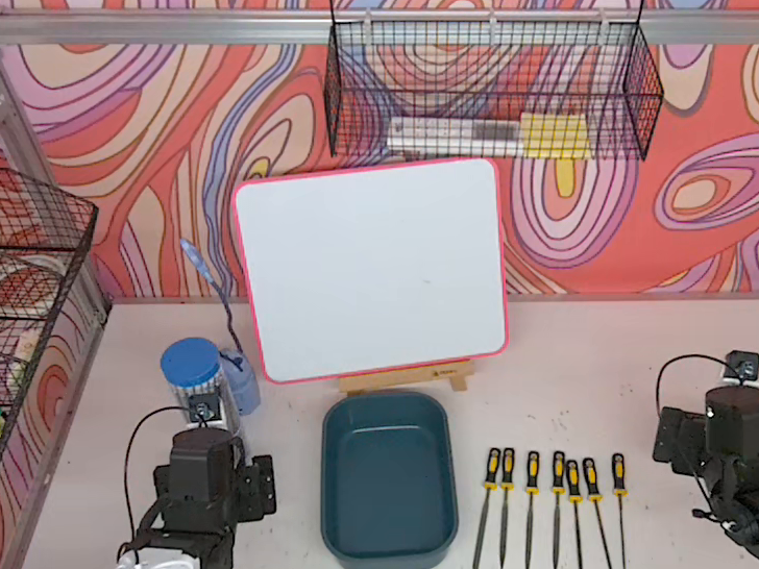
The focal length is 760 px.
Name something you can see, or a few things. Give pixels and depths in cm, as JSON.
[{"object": "white board pink frame", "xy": [384, 269], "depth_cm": 104.5}, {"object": "yellow item in basket", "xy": [561, 130], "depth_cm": 92.4}]
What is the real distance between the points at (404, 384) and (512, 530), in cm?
25.9
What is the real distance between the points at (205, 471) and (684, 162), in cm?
79.1
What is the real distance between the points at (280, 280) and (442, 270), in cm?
22.1
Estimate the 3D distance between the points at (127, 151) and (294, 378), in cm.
38.9
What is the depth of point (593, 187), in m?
1.115
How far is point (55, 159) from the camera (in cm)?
105.6
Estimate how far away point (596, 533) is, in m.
0.966
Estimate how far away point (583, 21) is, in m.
0.887
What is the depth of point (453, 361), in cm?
109.1
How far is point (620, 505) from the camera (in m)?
0.987
